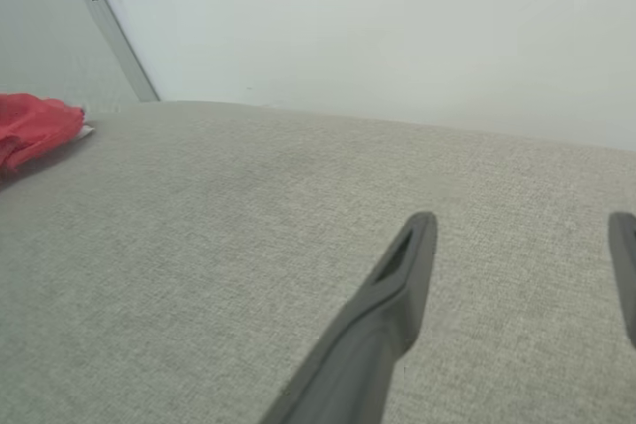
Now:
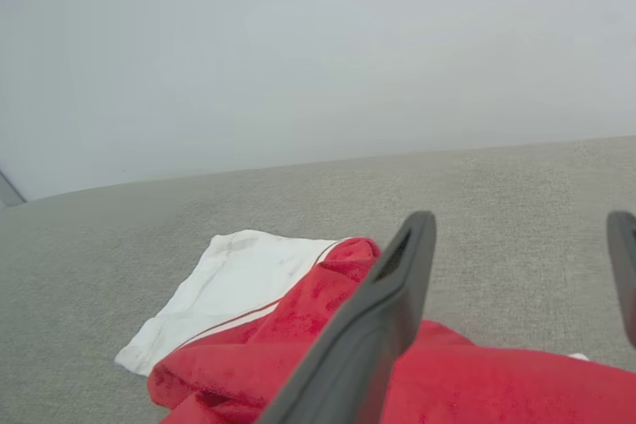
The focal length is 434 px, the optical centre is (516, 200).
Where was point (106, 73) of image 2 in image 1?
out of view
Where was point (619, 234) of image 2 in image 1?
on the gripper
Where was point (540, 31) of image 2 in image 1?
out of view
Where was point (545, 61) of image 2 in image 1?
out of view
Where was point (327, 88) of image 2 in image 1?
[485, 33]
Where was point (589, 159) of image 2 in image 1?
out of view
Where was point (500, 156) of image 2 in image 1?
out of view
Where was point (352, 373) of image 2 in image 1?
on the gripper
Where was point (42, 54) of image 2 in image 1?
out of view
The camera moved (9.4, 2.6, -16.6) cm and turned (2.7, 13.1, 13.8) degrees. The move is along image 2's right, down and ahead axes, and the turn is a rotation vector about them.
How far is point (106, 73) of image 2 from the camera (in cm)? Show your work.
Match in image 1: out of view, so can't triangulate
Depth by eye: about 65.4 cm
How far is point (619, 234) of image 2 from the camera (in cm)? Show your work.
Match in image 1: it moves with the camera, so can't triangulate
Depth by eye: about 10.0 cm
